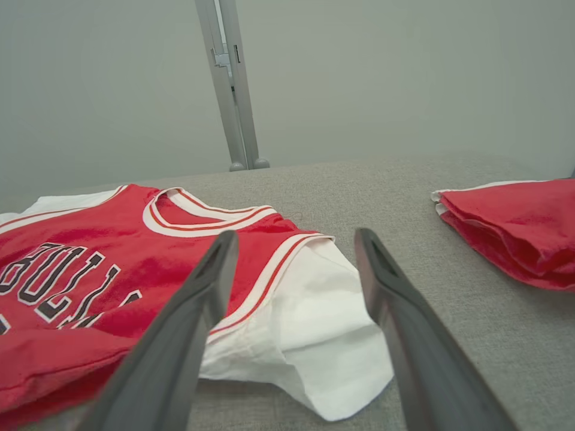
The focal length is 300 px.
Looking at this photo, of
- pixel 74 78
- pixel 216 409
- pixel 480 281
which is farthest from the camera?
pixel 74 78

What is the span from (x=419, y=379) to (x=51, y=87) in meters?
0.779

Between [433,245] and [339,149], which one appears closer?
[433,245]

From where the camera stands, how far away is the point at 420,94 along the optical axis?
0.657 meters

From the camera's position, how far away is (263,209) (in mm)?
293

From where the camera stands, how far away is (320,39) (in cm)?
57.2

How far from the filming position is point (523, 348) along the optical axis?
177 millimetres

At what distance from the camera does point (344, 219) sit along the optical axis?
0.292 meters

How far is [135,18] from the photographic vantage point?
52.4 centimetres

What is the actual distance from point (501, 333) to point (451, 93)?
639mm

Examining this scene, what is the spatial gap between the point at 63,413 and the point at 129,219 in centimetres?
17.4

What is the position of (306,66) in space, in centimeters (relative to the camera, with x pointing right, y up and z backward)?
(3.8, 30.5, -59.9)

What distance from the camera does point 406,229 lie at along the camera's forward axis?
27.3cm

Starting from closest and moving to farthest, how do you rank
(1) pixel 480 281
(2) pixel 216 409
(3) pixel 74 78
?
(2) pixel 216 409, (1) pixel 480 281, (3) pixel 74 78

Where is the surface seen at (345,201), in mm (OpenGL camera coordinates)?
(62, 15, -319)

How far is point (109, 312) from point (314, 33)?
584mm

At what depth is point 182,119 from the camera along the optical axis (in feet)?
2.110

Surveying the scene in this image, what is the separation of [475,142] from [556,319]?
2.248 feet

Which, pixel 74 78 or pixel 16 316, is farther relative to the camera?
pixel 74 78

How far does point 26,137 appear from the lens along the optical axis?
2.049 ft

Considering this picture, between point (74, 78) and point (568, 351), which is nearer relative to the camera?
point (568, 351)

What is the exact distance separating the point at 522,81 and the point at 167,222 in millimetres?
831

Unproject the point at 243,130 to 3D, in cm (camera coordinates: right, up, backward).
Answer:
(-10.0, 19.1, -66.4)
